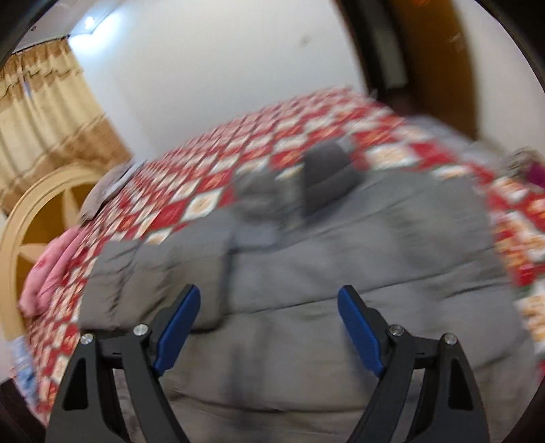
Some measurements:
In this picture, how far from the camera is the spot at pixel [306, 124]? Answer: 549 mm
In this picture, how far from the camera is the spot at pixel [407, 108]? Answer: 1896 mm
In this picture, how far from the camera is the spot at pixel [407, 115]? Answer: 1798 mm
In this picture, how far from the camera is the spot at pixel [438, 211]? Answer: 145 mm
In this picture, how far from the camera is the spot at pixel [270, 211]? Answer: 261 mm
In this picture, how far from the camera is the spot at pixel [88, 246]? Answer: 642 mm
